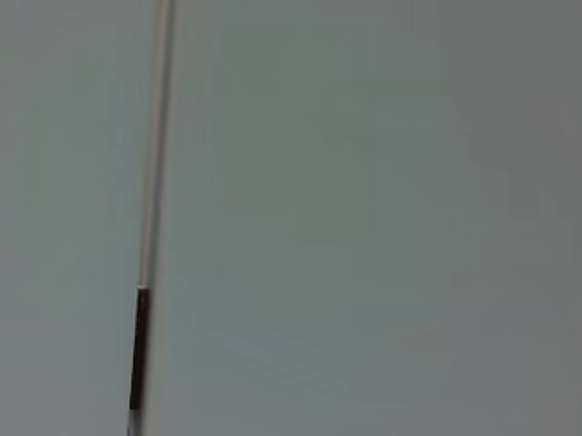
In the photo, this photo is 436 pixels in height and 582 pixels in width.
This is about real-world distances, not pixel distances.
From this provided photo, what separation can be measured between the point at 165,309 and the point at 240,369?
0.114ft

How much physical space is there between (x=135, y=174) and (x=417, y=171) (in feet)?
0.352

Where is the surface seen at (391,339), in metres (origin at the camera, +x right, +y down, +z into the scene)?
(0.037, 0.045, 0.403)

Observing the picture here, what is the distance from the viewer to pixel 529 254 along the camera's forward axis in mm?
421

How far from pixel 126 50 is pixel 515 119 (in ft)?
0.501

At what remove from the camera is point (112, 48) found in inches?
14.88

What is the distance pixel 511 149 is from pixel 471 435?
110 millimetres

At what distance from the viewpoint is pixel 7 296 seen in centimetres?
36.6

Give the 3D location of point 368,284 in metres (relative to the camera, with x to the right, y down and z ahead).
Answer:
(0.029, 0.025, 0.401)

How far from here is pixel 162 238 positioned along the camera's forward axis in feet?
1.249

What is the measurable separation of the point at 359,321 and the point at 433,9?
122mm

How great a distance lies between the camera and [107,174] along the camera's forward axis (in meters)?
0.376

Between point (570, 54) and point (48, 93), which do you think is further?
point (570, 54)

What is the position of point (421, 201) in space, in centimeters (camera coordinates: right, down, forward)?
(4.9, -0.6, 40.8)

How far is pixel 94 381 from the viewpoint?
37.2cm

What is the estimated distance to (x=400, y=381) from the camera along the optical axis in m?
0.404

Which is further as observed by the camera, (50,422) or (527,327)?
(527,327)

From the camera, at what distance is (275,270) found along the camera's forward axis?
39.2 centimetres

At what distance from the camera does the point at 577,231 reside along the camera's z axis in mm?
428

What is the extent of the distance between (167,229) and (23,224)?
50mm
